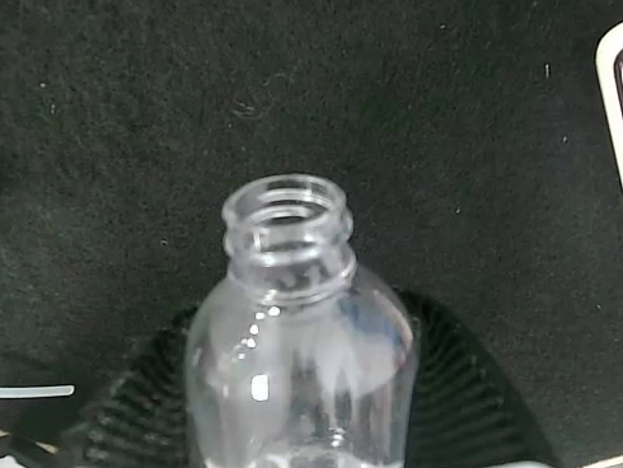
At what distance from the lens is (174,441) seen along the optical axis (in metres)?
0.09

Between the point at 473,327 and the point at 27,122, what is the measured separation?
0.15 m

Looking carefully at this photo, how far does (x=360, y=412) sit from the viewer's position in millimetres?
107

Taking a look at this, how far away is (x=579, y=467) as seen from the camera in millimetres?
213

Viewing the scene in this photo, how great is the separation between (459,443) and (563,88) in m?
0.11

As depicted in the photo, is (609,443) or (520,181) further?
(609,443)

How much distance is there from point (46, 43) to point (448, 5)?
0.343ft

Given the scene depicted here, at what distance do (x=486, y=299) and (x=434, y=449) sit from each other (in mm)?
105

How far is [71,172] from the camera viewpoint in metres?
0.17

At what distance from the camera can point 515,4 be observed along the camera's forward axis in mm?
149

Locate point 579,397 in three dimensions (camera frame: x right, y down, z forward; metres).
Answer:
(0.094, 0.057, 0.200)

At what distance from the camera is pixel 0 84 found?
15.8 cm

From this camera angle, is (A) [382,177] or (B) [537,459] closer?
(B) [537,459]

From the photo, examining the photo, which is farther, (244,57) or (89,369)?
(89,369)

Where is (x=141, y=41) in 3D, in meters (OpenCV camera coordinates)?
(-0.044, -0.050, 0.153)

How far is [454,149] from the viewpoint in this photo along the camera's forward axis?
0.540 feet

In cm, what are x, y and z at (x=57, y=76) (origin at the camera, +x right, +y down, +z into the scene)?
(-6.7, -4.2, 15.7)

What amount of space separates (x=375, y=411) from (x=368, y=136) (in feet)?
0.27

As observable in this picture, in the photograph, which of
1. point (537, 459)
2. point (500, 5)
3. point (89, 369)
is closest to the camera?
point (537, 459)

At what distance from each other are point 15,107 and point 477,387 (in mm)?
139

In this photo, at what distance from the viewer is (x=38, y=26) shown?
0.498 ft

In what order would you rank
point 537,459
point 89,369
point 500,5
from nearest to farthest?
point 537,459
point 500,5
point 89,369

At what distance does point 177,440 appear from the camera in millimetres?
92
